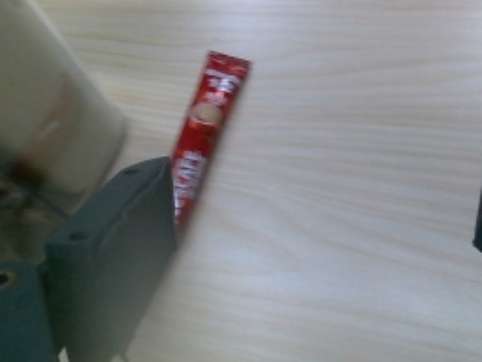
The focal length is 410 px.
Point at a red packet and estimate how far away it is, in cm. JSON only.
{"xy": [224, 72], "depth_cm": 24.9}
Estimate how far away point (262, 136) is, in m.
0.22
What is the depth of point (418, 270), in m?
0.17
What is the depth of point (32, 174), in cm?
18.8
